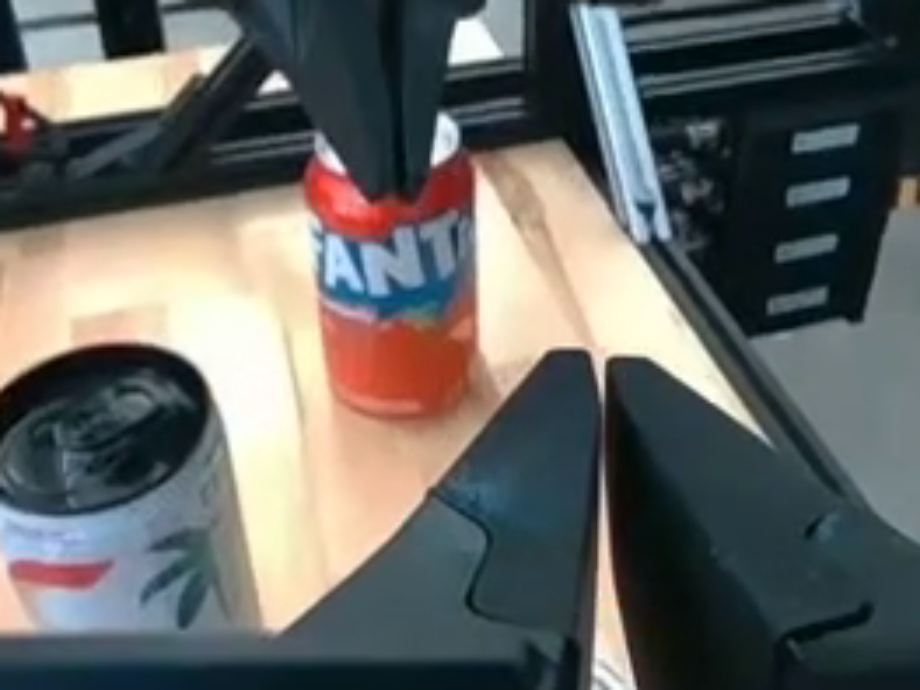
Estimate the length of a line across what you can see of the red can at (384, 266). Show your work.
Physical span: about 6.0 cm
Edge pixels: (316, 266), (473, 266)
Span in pixels = 473 - 316 = 157 px
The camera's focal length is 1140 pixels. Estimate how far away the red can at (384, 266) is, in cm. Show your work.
Distance = focal length * physical span / span in pixels = 1140 * 6.0 / 157 = 43.6 cm
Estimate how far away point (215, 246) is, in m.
0.573
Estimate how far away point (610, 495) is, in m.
0.091
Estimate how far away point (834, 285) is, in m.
0.776
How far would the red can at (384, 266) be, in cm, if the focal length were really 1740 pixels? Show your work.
Distance = focal length * physical span / span in pixels = 1740 * 6.0 / 157 = 66.5 cm
